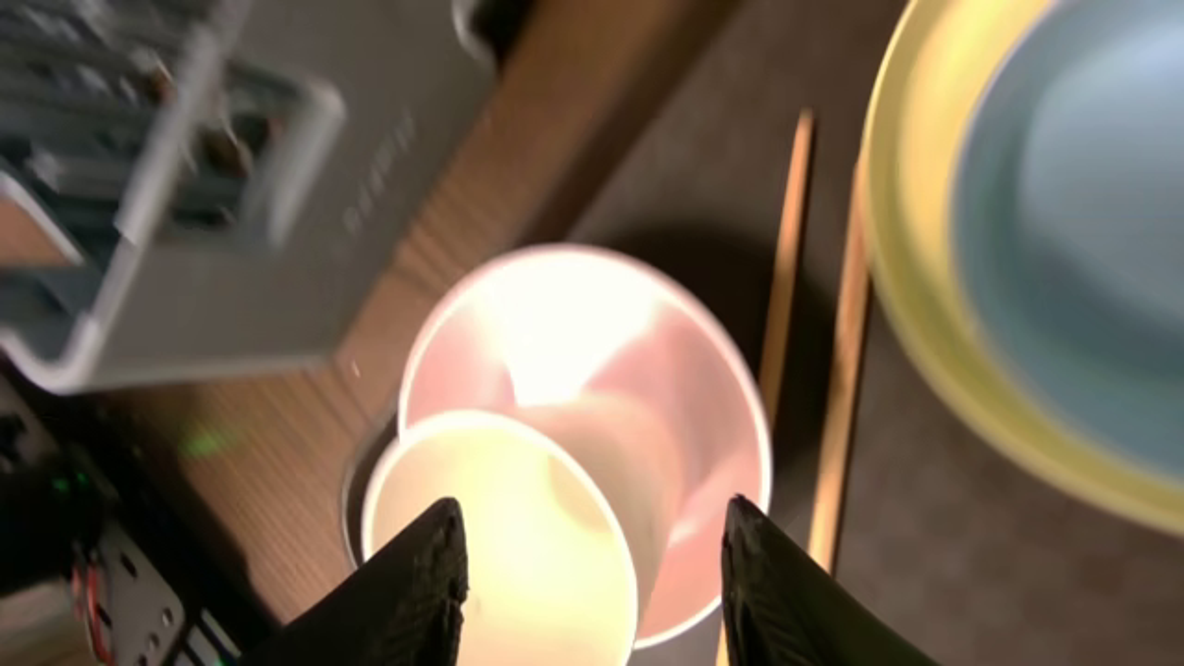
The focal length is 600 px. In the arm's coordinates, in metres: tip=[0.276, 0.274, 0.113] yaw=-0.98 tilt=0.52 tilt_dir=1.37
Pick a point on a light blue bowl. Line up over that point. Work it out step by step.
Light blue bowl: at (1070, 169)
Going straight down, the gripper lands at: (719, 411)
Gap right in the picture: about 0.095 m
Gap up in the picture: about 0.075 m
Picture right, in the arm's axes = (cos(yaw), sin(yaw)) = (cos(-0.98), sin(-0.98)) = (0.557, -0.830)
Picture up, in the arm's axes = (-sin(yaw), cos(yaw)) = (0.830, 0.557)
Move = gap right * picture right + gap up * picture up = 0.095 * (0.557, -0.830) + 0.075 * (0.830, 0.557) = (0.115, -0.037) m
Goal = tip + move = (0.276, 0.274) + (0.115, -0.037) = (0.391, 0.237) m
Length of the move = sqrt(0.115^2 + (-0.037)^2) = 0.121 m
Lined up before the move (within 0.02 m)? 0.121 >= 0.02, so no
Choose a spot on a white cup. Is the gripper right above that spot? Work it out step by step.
White cup: at (611, 472)
Going straight down, the gripper lands at: (719, 411)
Gap right in the picture: about -0.012 m
Gap up in the picture: about -0.002 m
Picture right, in the arm's axes = (cos(yaw), sin(yaw)) = (cos(-0.98), sin(-0.98)) = (0.557, -0.830)
Picture up, in the arm's axes = (-sin(yaw), cos(yaw)) = (0.830, 0.557)
Move = gap right * picture right + gap up * picture up = -0.012 * (0.557, -0.830) + (-0.002) * (0.830, 0.557) = (-0.008, 0.009) m
Goal = tip + move = (0.276, 0.274) + (-0.008, 0.009) = (0.268, 0.283) m
Length of the move = sqrt((-0.008)^2 + 0.009^2) = 0.012 m
Lined up (within 0.02 m)? 0.012 < 0.02, so yes
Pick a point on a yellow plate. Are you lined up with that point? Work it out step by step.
Yellow plate: at (955, 37)
Going straight down, the gripper lands at: (719, 411)
Gap right in the picture: about 0.065 m
Gap up in the picture: about 0.111 m
Picture right, in the arm's axes = (cos(yaw), sin(yaw)) = (cos(-0.98), sin(-0.98)) = (0.557, -0.830)
Picture up, in the arm's axes = (-sin(yaw), cos(yaw)) = (0.830, 0.557)
Move = gap right * picture right + gap up * picture up = 0.065 * (0.557, -0.830) + 0.111 * (0.830, 0.557) = (0.128, 0.008) m
Goal = tip + move = (0.276, 0.274) + (0.128, 0.008) = (0.404, 0.282) m
Length of the move = sqrt(0.128^2 + 0.008^2) = 0.128 m
Lined up (within 0.02 m)? 0.128 >= 0.02, so no
